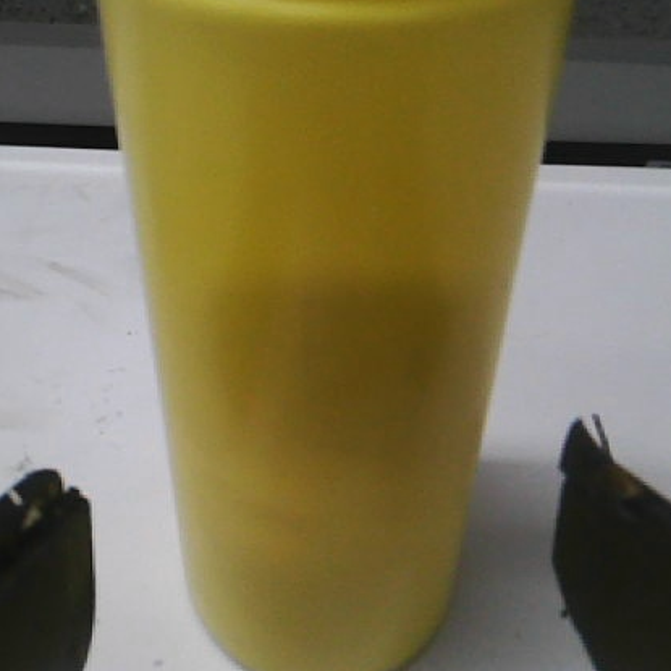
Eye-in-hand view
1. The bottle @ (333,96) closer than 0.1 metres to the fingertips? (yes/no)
yes
